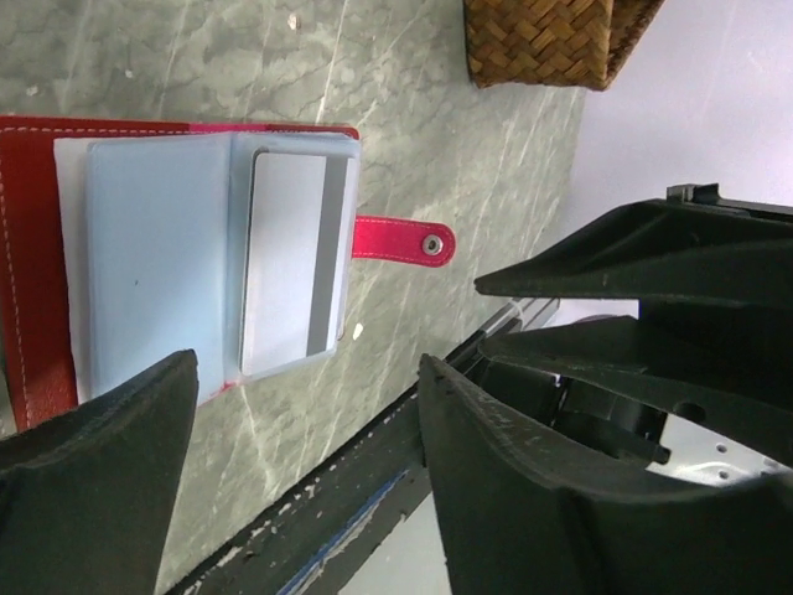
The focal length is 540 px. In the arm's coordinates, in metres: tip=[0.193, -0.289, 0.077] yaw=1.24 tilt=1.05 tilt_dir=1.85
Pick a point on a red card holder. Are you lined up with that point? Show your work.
Red card holder: pixel (17, 136)
Going straight down, the gripper lands at: (182, 320)
Gap right in the picture ≈ -0.039 m
Gap up in the picture ≈ 0.061 m
Picture right, in the arm's axes = (cos(yaw), sin(yaw)) = (cos(1.24), sin(1.24)) = (0.325, 0.946)
Picture up, in the arm's axes = (-sin(yaw), cos(yaw)) = (-0.946, 0.325)
Move = gap right × picture right + gap up × picture up = -0.039 × (0.325, 0.946) + 0.061 × (-0.946, 0.325) = (-0.070, -0.017) m
Target = tip + move = (0.193, -0.289) + (-0.070, -0.017) = (0.123, -0.306) m
Length of the move = √((-0.070)² + (-0.017)²) = 0.072 m
Lined up (within 0.02 m)? 0.072 ≥ 0.02, so no
